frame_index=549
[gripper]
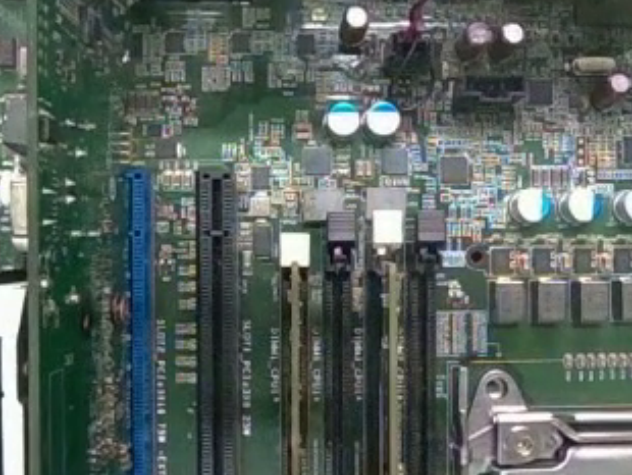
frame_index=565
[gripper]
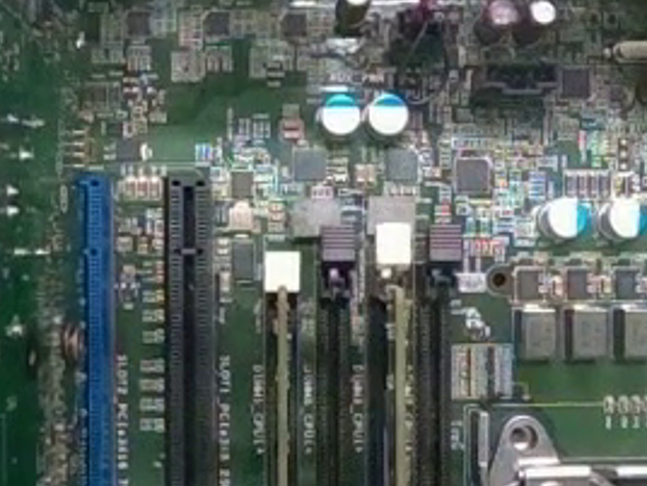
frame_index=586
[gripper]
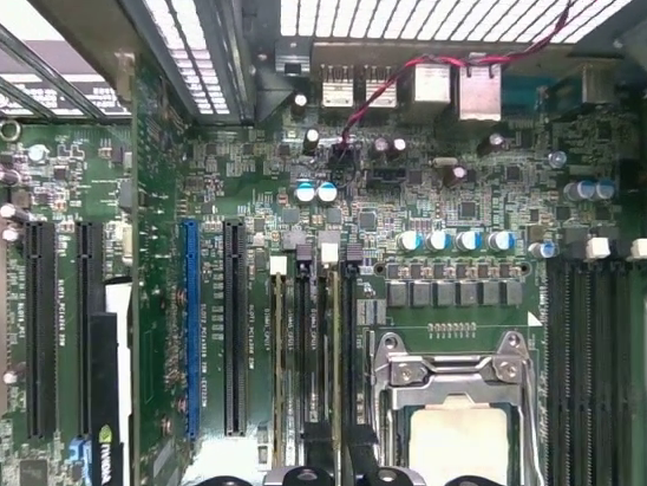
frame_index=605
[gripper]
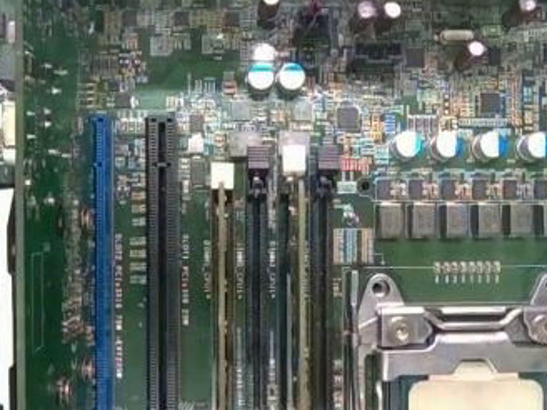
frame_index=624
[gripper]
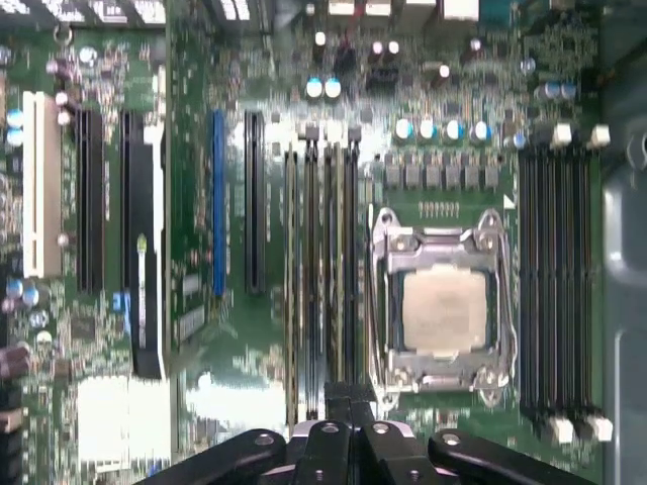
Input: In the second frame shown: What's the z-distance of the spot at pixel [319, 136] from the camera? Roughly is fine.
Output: The camera is 20 centimeters from the spot at pixel [319, 136].
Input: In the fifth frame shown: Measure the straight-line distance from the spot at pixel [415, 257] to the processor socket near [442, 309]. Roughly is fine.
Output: Around 3 centimeters, point to point.
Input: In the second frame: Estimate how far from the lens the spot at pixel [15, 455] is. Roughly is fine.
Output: I'd estimate 14 centimeters.
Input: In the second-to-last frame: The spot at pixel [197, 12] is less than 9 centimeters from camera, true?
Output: No.
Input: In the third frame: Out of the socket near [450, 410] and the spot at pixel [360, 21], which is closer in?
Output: The spot at pixel [360, 21] is nearer the lens.
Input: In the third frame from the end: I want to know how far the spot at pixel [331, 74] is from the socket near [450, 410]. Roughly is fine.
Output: It's about 15 centimeters.
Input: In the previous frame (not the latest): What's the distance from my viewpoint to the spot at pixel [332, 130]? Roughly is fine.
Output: 21 centimeters, roughly.
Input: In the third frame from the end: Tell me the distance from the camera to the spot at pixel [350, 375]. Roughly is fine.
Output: The camera is 20 centimeters from the spot at pixel [350, 375].
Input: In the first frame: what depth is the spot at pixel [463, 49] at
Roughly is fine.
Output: 19 centimeters.
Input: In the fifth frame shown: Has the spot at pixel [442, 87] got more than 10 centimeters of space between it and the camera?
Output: Yes.
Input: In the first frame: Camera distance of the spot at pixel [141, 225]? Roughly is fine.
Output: The depth is 19 centimeters.
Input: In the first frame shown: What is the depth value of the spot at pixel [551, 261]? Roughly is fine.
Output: 20 centimeters or so.
